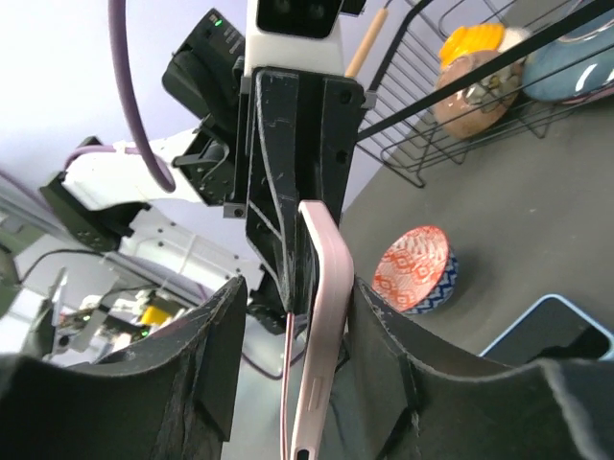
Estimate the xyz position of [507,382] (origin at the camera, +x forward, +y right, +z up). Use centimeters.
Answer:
(4.0, 2.2, -1.6)

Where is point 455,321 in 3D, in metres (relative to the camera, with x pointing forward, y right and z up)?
(0.420, 0.166, -0.099)

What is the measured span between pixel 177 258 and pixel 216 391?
452mm

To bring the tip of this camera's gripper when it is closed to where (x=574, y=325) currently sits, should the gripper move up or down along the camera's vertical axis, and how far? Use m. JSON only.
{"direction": "down", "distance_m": 0.055}

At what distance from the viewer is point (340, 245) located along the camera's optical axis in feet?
0.431

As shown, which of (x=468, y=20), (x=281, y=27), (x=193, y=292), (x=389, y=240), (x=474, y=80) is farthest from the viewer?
(x=193, y=292)

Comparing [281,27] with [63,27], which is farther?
[63,27]

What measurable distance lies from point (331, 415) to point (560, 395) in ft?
1.696

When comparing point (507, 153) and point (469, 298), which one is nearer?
point (469, 298)

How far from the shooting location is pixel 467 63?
51.8cm

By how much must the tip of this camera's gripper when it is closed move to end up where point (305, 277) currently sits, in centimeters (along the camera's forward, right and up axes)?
(1.9, 0.3, 0.0)

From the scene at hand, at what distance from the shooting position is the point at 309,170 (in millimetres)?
210

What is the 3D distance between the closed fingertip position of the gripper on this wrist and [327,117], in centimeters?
9.7

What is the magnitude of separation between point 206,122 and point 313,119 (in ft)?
0.430

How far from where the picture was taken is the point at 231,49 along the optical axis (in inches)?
10.59

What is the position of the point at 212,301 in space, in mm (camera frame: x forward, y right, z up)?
(114, -29, -21)

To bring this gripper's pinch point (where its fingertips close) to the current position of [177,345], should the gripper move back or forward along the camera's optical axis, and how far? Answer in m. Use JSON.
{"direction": "back", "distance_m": 0.068}

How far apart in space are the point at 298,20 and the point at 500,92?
15.76 inches

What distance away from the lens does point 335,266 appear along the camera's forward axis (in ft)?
0.410

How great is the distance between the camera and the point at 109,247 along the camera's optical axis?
0.486 metres

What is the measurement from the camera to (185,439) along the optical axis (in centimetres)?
6.8

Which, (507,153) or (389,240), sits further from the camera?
(389,240)

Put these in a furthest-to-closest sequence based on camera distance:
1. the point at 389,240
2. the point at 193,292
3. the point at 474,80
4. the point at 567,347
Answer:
the point at 193,292 > the point at 389,240 > the point at 474,80 > the point at 567,347

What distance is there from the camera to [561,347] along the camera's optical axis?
304mm

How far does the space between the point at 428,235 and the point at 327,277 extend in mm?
373

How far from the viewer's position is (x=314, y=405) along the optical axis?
0.140 m

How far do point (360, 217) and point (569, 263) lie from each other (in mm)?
433
